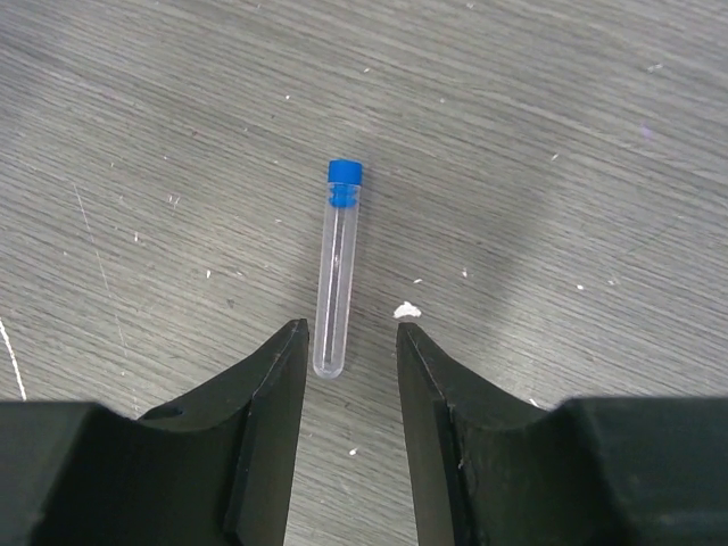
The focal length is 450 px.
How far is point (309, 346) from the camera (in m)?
0.183
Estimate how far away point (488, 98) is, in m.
0.171
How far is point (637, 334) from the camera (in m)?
0.172
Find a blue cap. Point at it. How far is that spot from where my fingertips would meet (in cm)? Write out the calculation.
Where the fingertips would meet: pixel (351, 331), depth ≈ 14.9 cm
Blue cap: pixel (345, 171), depth ≈ 16.6 cm
Ahead = object depth − fingertip depth = 16.6 − 14.9 = 1.7 cm
Right of the fingertips ≈ -0.3 cm
Down from the fingertips ≈ -5.8 cm
Total distance = √(ahead² + right² + down²) = √(1.7² + (-0.3)² + (-5.8)²) = 6.1 cm
